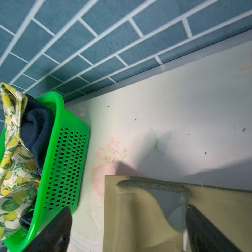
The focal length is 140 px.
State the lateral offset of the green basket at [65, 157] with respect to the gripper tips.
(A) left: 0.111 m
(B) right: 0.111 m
A
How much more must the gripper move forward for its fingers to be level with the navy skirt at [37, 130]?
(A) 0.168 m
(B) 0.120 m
A
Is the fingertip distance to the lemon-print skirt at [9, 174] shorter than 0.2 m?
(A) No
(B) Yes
A
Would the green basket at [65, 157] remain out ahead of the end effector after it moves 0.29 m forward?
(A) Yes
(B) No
B
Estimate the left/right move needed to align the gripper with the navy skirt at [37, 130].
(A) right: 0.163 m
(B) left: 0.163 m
B
